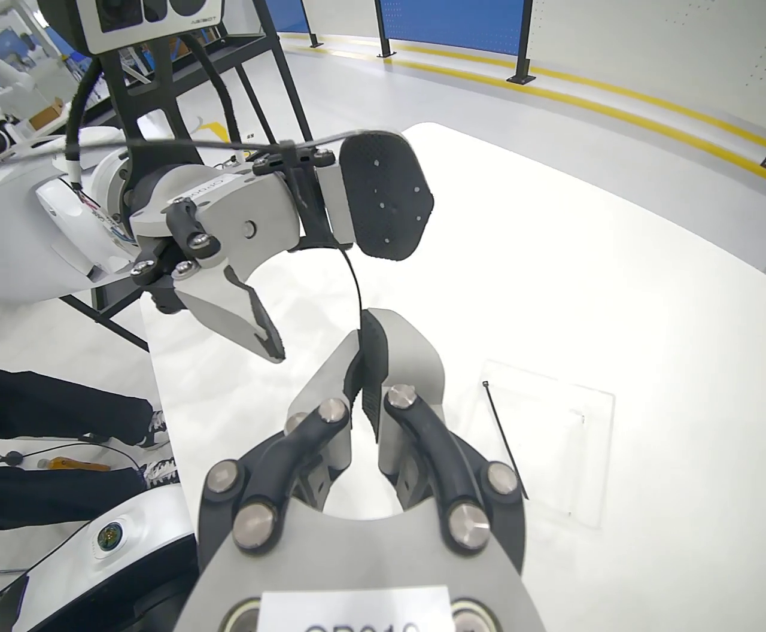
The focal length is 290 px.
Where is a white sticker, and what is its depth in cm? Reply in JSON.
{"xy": [423, 608], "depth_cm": 5.0}
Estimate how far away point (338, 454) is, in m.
0.09
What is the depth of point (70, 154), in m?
0.13
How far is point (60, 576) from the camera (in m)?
0.44
